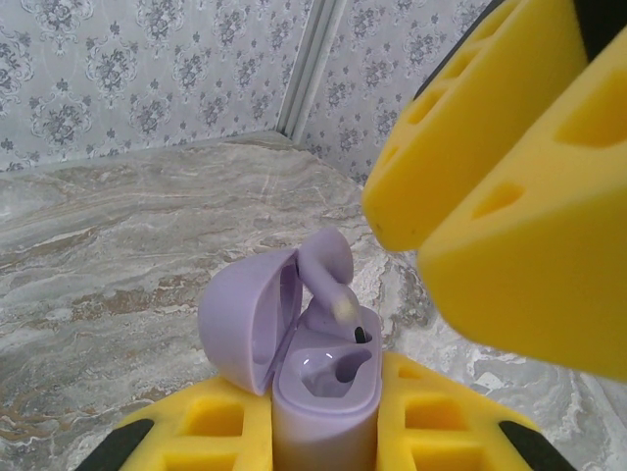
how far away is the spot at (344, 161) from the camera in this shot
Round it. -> 30 inches.
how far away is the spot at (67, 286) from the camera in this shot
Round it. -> 13 inches.
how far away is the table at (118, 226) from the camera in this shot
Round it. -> 16 inches.
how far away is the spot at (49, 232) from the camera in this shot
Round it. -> 14 inches.
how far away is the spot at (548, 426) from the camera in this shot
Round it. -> 15 inches.
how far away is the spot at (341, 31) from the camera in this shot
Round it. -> 27 inches.
